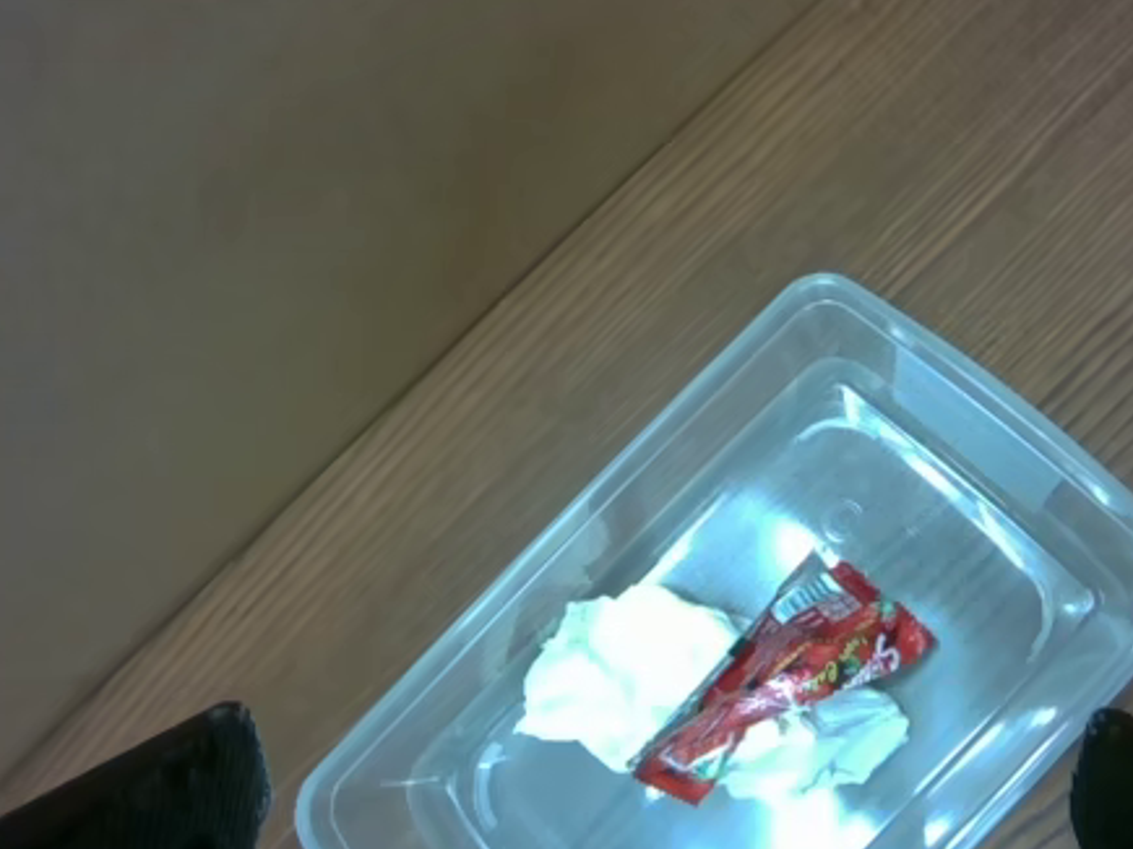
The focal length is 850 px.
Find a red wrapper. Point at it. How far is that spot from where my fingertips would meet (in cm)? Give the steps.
Where the fingertips would meet: pixel (663, 751), depth ≈ 9.5 cm
Red wrapper: pixel (837, 636), depth ≈ 36.3 cm
Forward = object depth − fingertip depth = 36.3 − 9.5 = 26.8 cm
Right of the fingertips ≈ 7.4 cm
Down from the fingertips ≈ 4.9 cm
Total distance = √(forward² + right² + down²) = √(26.8² + 7.4² + 4.9²) = 28.2 cm
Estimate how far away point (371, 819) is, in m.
0.370
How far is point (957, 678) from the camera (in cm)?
38.3
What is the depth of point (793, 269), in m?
0.468
